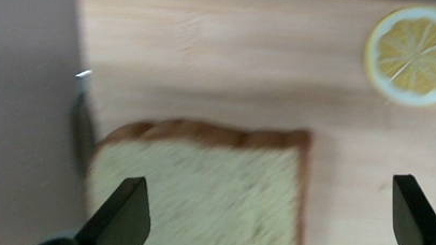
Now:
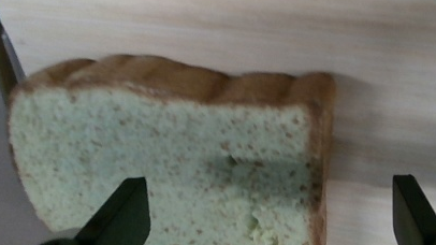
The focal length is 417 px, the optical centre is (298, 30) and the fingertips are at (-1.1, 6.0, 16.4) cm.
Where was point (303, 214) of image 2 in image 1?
[291, 219]
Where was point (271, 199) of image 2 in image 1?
[271, 210]
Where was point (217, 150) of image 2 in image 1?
[238, 180]
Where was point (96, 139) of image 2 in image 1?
[155, 175]
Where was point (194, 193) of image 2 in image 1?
[219, 211]
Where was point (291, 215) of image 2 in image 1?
[284, 221]
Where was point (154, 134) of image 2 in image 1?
[197, 171]
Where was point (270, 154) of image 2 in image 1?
[273, 180]
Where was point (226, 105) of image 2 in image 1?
[249, 149]
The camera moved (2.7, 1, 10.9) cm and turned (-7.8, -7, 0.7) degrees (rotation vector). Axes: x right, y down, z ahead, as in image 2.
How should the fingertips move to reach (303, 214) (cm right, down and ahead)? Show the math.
Match in image 1: (291, 219)
Lens distortion: small
Without the rotation = (291, 219) rotated by (7.8, 7, -0.7) degrees = (343, 155)
Shift in y = 155 − 214 = -59 px
Pixels from centre = 155 − 30 = 125 px
Depth = (focal length × move down − pixels from centre × move ahead) ÷ shift = (417 × 1 − 125 × 10.9) ÷ (-59) = (417 − 1362.5) ÷ (-59) = -945.5 ÷ (-59) = 16.0 cm
Right of the camera = (x − centre x) × depth ÷ focal length = (303 − 298) × 16.0 ÷ 417 = 0.2 cm
Down from the camera = (y − centre y) × depth ÷ focal length = (214 − 30) × 16.0 ÷ 417 = 7.1 cm
From the fingertips = (right, down, depth) − fingertips = (0.2, 7.1, 16.0) − (-1.1, 6.0, 16.4) = (1.3, 1.1, -0.4) cm
Between the fingers? maybe
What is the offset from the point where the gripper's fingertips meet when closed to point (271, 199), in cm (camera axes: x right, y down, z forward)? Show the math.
Match in image 1: (271, 210)
Lens distortion: small
Without the rotation = (271, 210) rotated by (7.8, 7, -0.7) degrees = (324, 146)
Shift in x = 324 − 271 = 53 px
Pixels from centre = 324 − 298 = 26 px
Depth = (focal length × move right − pixels from centre × move ahead) ÷ shift = (417 × 2.7 − 26 × 10.9) ÷ 53 = (1125.9 − 283.4) ÷ 53 = 842.5 ÷ 53 = 15.9 cm
Right of the camera = (x − centre x) × depth ÷ focal length = (271 − 298) × 15.9 ÷ 417 = -1.0 cm
Down from the camera = (y − centre y) × depth ÷ focal length = (199 − 30) × 15.9 ÷ 417 = 6.4 cm
From the fingertips = (right, down, depth) − fingertips = (-1.0, 6.4, 15.9) − (-1.1, 6.0, 16.4) = (0.1, 0.4, -0.5) cm
Between the fingers? yes
